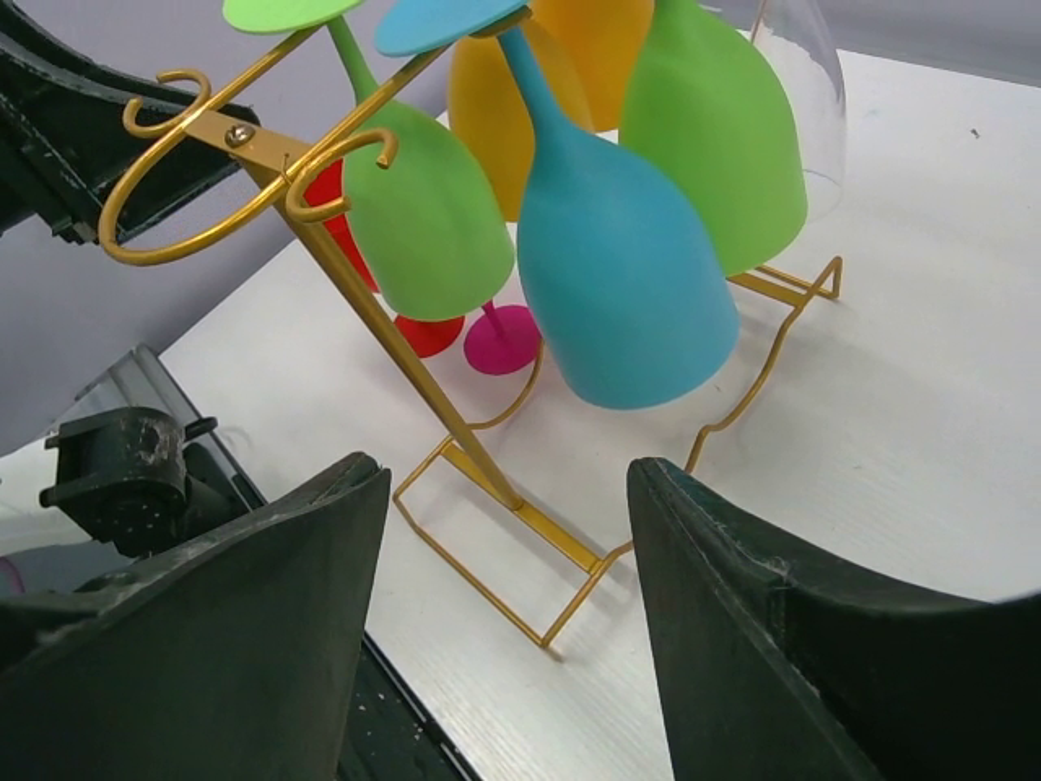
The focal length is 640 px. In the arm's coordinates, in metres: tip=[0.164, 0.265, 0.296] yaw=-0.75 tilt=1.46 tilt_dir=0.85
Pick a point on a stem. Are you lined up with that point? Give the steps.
Stem: at (348, 52)
Spot straight below the gripper: (658, 675)
Offset right in the picture ≈ -0.062 m
Offset up in the picture ≈ 0.183 m
Picture right, in the arm's axes = (cos(yaw), sin(yaw)) = (cos(-0.75), sin(-0.75)) = (0.732, -0.682)
Picture up, in the arm's axes = (-sin(yaw), cos(yaw)) = (0.682, 0.732)
Move = offset right · picture right + offset up · picture up = -0.062 · (0.732, -0.682) + 0.183 · (0.682, 0.732) = (0.079, 0.176) m
Target = tip + move = (0.164, 0.265) + (0.079, 0.176) = (0.243, 0.441) m
Length of the move = √(0.079² + 0.176²) = 0.193 m
Lined up (within 0.02 m)? 0.193 ≥ 0.02, so no
